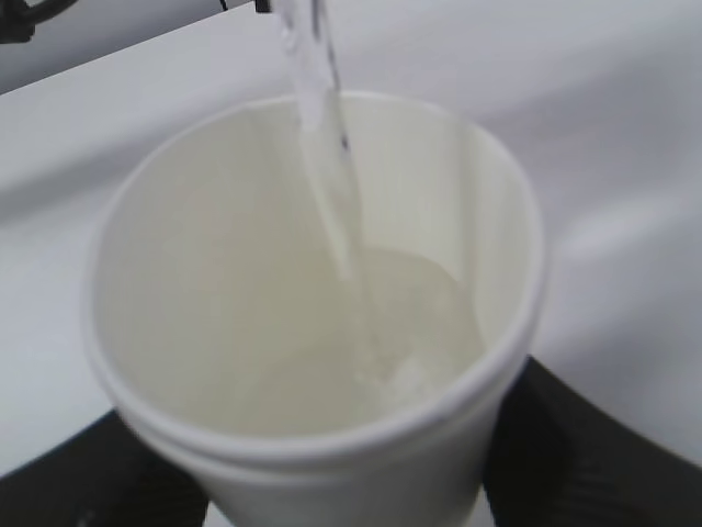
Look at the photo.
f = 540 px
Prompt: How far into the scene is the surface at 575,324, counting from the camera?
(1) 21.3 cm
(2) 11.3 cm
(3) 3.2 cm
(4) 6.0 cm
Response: (1)

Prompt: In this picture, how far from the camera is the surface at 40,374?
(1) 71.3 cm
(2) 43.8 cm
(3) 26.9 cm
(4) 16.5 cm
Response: (3)

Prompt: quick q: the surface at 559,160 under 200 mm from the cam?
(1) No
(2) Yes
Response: (1)

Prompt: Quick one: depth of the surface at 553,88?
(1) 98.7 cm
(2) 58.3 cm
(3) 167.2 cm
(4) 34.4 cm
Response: (4)

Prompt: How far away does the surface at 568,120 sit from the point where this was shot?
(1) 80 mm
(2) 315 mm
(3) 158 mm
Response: (2)

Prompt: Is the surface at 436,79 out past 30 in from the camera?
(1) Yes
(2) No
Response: (2)

